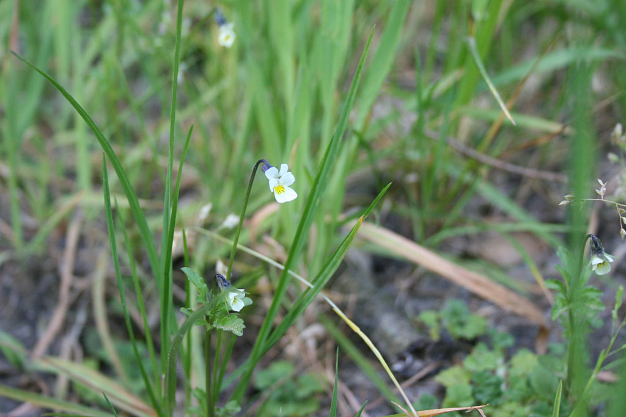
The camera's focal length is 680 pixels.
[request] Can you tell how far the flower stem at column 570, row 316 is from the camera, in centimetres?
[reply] 25.7
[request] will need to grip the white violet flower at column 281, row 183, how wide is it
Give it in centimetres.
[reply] 1.4
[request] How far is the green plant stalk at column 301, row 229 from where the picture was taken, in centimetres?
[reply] 26.7
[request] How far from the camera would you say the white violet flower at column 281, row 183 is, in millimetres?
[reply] 257
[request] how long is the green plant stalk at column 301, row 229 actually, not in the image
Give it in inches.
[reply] 6.3
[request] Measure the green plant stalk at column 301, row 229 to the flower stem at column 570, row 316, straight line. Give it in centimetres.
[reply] 10.8
